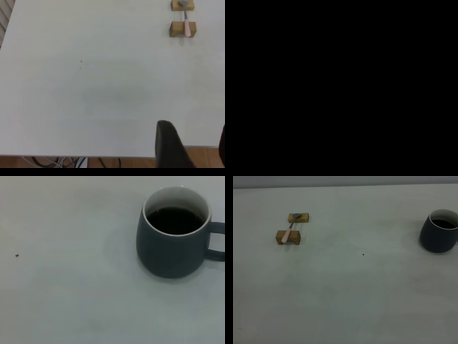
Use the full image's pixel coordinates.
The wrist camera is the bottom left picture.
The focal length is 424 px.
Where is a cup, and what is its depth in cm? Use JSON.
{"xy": [174, 250], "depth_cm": 51.3}
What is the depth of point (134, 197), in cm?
64.4
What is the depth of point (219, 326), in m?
0.538
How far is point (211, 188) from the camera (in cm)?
65.6
